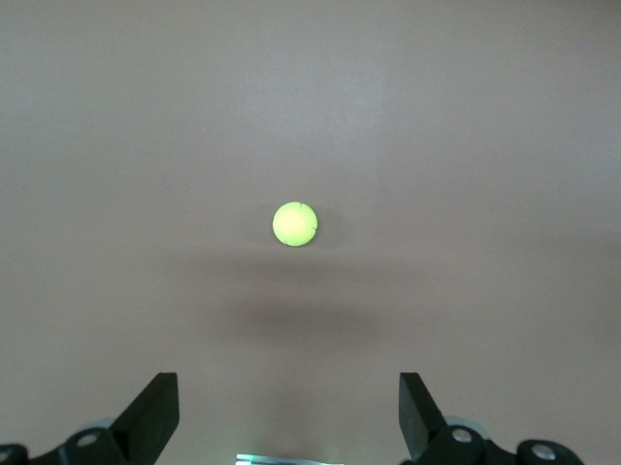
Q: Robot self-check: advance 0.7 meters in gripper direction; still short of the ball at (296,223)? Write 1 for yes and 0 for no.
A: 0
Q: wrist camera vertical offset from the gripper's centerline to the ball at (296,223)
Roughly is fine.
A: Up: 0.05 meters.
